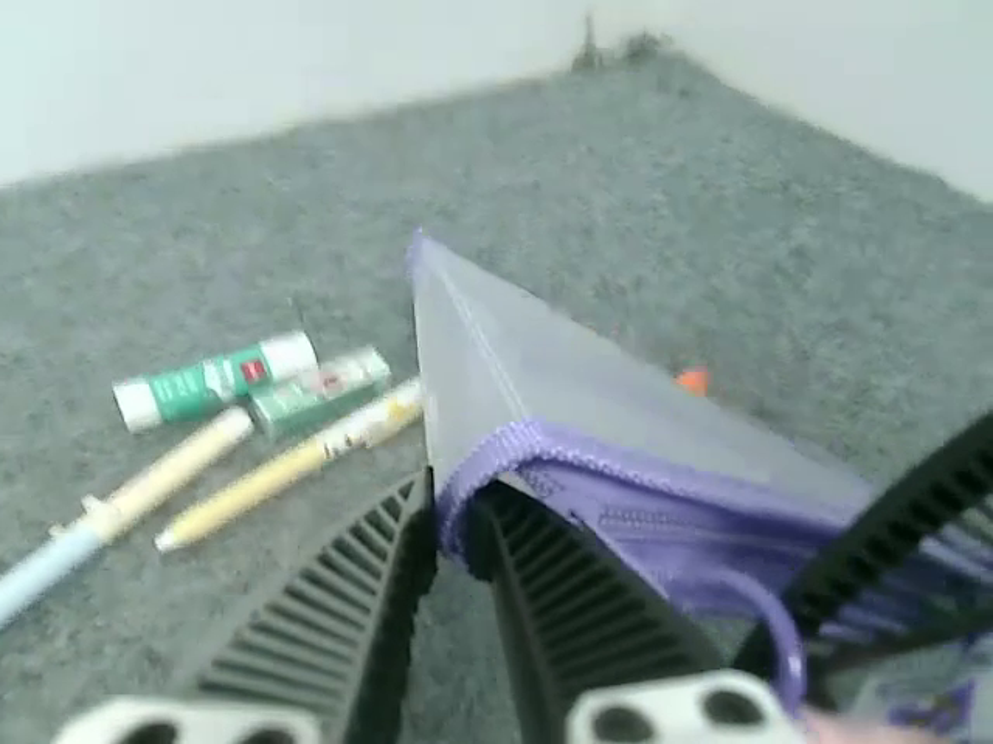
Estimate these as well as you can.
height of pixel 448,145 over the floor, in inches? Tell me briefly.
Its height is 0.0 in.
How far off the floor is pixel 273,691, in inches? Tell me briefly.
Its height is 6.1 in.
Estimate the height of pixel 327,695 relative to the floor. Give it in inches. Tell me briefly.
Its height is 6.1 in.
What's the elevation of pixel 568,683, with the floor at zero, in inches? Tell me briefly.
It's 6.1 in up.
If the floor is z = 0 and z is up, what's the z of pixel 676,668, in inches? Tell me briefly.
Its height is 6.1 in.
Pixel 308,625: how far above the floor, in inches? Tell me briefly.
It's 5.9 in up.
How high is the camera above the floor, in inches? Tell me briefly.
The camera is at 9.1 in.
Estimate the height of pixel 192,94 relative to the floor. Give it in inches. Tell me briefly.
It's 1.4 in up.
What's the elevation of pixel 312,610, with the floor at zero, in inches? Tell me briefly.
Its height is 5.9 in.
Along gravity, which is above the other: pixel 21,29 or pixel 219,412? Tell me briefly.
Pixel 21,29 is higher.
